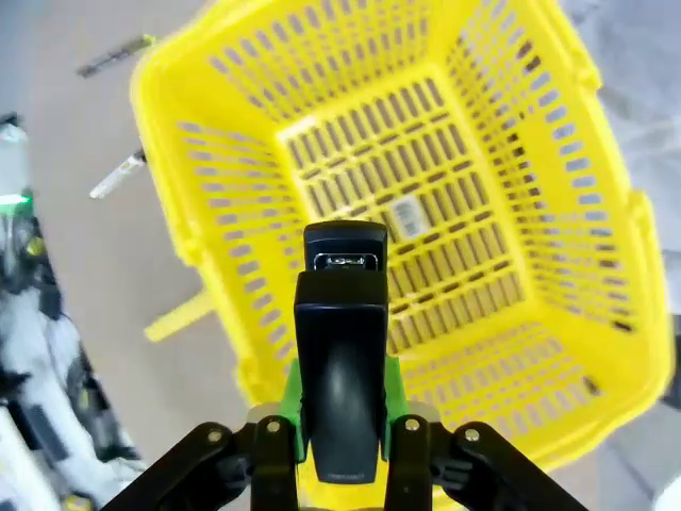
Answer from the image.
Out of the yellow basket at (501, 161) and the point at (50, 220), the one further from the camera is the point at (50, 220).
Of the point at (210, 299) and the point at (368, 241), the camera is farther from the point at (210, 299).
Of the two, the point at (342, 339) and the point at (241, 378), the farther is the point at (241, 378).
